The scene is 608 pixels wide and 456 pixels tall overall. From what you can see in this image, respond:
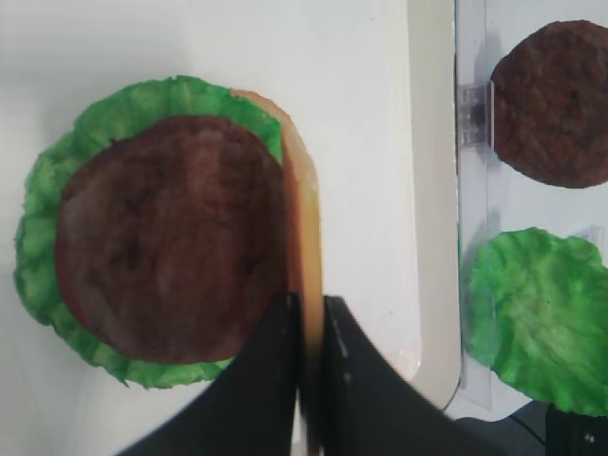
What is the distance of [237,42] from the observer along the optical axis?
20.7 centimetres

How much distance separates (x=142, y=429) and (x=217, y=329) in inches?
3.08

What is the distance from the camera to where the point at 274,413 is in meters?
0.07

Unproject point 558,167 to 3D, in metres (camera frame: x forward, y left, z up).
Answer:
(0.262, -0.141, 0.022)

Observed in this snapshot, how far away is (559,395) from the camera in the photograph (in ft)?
0.97

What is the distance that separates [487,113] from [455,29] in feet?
0.20

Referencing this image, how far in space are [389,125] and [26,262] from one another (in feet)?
0.60

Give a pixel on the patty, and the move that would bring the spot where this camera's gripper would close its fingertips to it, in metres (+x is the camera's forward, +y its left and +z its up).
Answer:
(171,237), offset (0.038, 0.047, 0.017)

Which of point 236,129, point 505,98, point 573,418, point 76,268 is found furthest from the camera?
point 573,418

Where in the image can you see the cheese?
(307,228)

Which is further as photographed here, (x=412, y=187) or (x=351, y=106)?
(x=412, y=187)

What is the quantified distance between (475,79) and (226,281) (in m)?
0.21

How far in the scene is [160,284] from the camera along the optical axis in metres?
0.16

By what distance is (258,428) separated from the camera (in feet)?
0.21

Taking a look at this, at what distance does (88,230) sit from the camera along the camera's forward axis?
0.481 feet

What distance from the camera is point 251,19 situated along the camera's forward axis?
0.686ft

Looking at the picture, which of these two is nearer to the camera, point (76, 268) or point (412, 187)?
point (76, 268)

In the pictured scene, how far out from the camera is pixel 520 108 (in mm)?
274

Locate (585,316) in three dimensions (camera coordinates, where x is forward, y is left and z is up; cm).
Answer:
(27.3, -16.3, -6.4)
